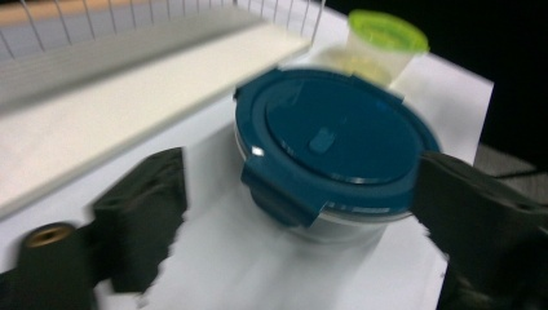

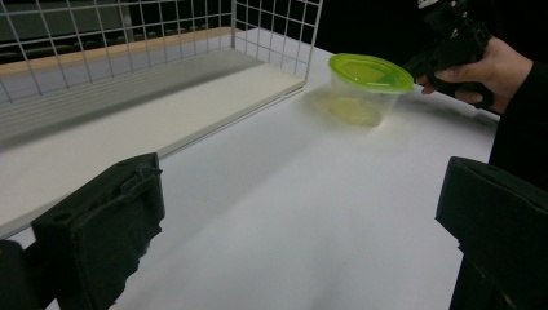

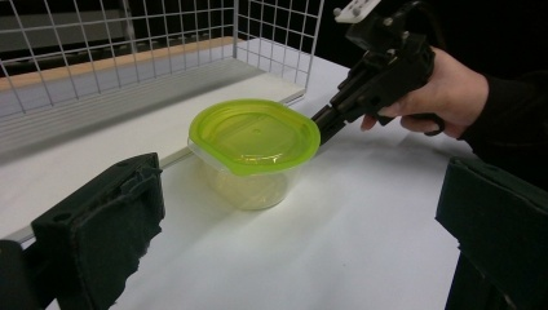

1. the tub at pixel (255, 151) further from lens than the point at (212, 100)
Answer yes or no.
No.
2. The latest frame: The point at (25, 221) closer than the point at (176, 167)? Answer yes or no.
Yes.
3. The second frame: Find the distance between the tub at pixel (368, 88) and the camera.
Around 32 cm.
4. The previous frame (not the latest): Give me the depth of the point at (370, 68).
The point at (370, 68) sits about 36 cm away.
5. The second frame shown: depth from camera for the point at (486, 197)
Its depth is about 7 cm.
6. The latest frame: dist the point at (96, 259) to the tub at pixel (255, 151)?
About 16 cm.
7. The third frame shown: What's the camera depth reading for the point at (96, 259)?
Around 6 cm.
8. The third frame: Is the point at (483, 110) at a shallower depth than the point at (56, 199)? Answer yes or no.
No.
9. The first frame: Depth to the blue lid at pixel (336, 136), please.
I'd say 18 cm.
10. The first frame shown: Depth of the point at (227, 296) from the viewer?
17 cm.
